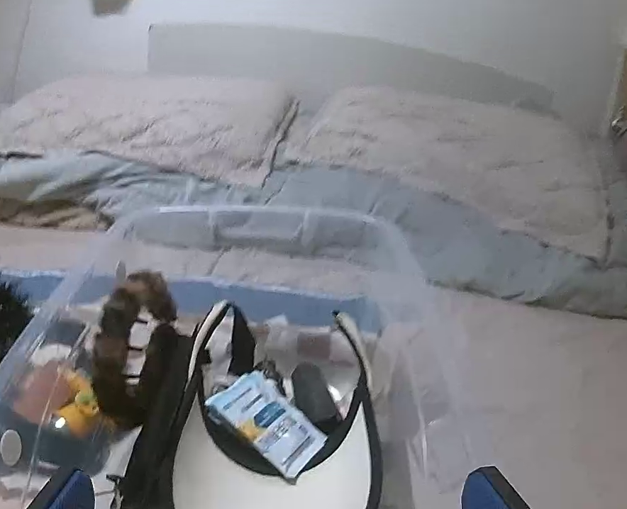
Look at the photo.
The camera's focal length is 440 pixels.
Along the camera's viewing axis, point column 396, row 310 is 0.34 m out.
In this image, the depth of point column 83, row 35 is roughly 1.05 m.
Measured from the camera, the closer of point column 489, row 142 and point column 371, row 26 is point column 489, row 142.
